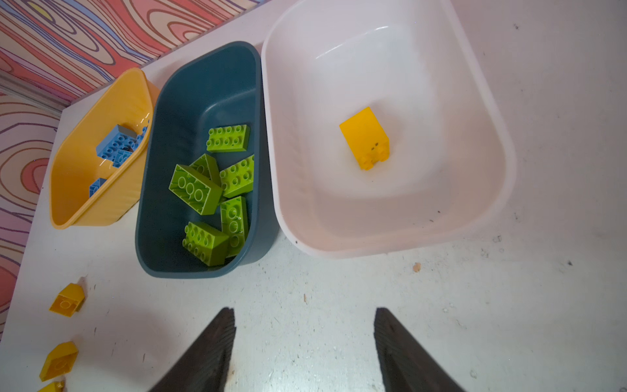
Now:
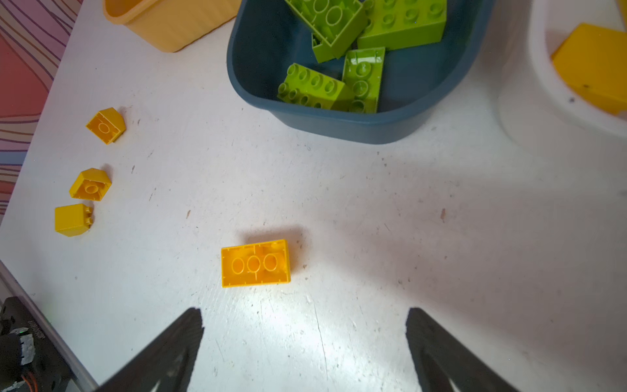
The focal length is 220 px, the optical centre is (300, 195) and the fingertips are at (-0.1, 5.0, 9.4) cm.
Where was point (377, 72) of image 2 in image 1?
[241, 212]
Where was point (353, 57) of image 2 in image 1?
[225, 205]
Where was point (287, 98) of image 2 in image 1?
[189, 249]
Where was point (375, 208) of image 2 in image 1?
[266, 307]
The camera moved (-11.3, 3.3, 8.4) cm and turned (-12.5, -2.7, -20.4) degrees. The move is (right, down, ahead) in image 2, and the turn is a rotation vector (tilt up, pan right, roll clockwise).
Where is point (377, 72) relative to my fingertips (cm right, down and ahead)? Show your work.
Same point in image 1: (241, 212)
Lens distortion: small
With the camera's turn undone = (241, 212) rotated by (12.5, 2.7, 20.4) degrees = (257, 145)
Parallax in x = 257 - 377 = -120 px
Pixels from centre = 257 - 300 = -43 px
Depth = (focal length · move right - pixels from centre · move ahead) / parallax = (220 · (-11.3) - (-43) · 8.4) / (-120) = (-2486 - (-361.2)) / (-120) = -2124.8 / (-120) = 17.7 cm
Right of the camera ≈ 6.2 cm
Down from the camera ≈ -9.3 cm
Offset = (right, down, depth) - fingertips = (6.2, -9.3, 17.7) - (-0.1, 5.0, 9.4) = (6.3, -14.3, 8.3) cm
Between the fingers? no
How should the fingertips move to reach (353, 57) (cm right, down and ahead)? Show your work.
Same point in image 1: (225, 205)
Lens distortion: small
With the camera's turn undone = (225, 205) rotated by (12.5, 2.7, 20.4) degrees = (244, 132)
Parallax in x = 244 - 353 = -109 px
Pixels from centre = 244 - 300 = -56 px
Depth = (focal length · move right - pixels from centre · move ahead) / parallax = (220 · (-11.3) - (-56) · 8.4) / (-109) = (-2486 - (-470.4)) / (-109) = -2015.6 / (-109) = 18.5 cm
Right of the camera ≈ 4.5 cm
Down from the camera ≈ -10.9 cm
Offset = (right, down, depth) - fingertips = (4.5, -10.9, 18.5) - (-0.1, 5.0, 9.4) = (4.6, -15.9, 9.1) cm
Between the fingers? no
